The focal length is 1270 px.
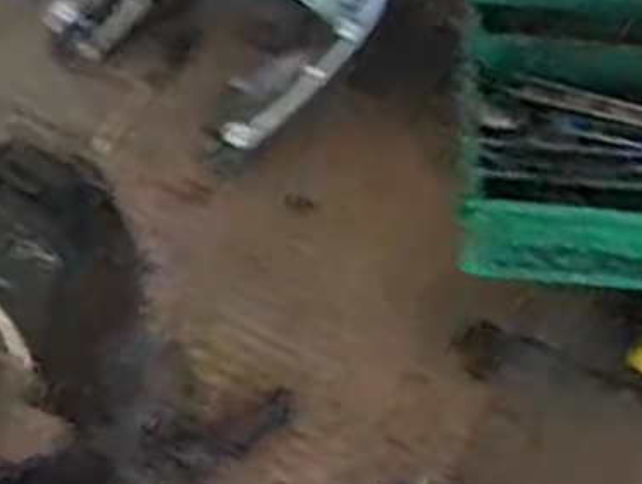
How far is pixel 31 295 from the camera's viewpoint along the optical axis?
1.119 meters

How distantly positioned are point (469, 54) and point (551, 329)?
392 mm

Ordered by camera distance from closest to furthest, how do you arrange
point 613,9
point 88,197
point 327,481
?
point 88,197 < point 327,481 < point 613,9

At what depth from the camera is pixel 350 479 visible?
1493mm

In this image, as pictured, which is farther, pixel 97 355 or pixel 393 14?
pixel 393 14

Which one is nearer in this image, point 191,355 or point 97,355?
point 97,355

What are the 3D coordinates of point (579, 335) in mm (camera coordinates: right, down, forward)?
(313, 112, 1541)

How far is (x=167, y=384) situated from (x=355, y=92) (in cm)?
46.2

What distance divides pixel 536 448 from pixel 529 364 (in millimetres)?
101

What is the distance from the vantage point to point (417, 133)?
5.533 ft

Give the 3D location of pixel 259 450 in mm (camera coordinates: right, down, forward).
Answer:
(-72, 243, 1517)

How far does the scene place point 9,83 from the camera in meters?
1.774

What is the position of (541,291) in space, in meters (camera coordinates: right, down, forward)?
(0.265, 0.060, 1.525)

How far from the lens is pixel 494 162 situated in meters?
1.494

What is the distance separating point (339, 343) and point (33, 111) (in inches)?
22.51

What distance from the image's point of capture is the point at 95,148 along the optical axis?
1689 mm

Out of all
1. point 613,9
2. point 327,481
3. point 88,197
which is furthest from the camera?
point 613,9

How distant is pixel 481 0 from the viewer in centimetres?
168.1

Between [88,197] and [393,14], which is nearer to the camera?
[88,197]

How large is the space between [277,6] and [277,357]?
0.541m

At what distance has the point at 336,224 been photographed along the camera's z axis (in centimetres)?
165.2

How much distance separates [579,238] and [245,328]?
1.395ft

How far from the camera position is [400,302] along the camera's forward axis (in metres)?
1.622
